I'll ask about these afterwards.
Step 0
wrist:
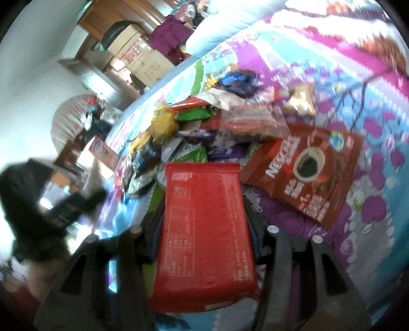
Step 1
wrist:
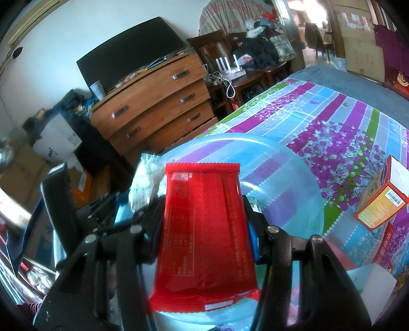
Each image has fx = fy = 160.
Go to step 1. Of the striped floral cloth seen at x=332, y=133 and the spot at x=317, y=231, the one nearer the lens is the spot at x=317, y=231.
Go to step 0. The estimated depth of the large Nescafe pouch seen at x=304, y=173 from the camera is 11.0 cm.
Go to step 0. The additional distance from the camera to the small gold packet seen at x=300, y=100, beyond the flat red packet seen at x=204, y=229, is 6.4 cm.
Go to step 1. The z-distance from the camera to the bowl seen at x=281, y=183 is 32.9 cm.
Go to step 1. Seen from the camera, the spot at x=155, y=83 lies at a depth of 82.4 cm.
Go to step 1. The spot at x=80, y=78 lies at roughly 87.9 cm from the camera.
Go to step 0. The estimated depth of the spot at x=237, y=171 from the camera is 11.7 cm.
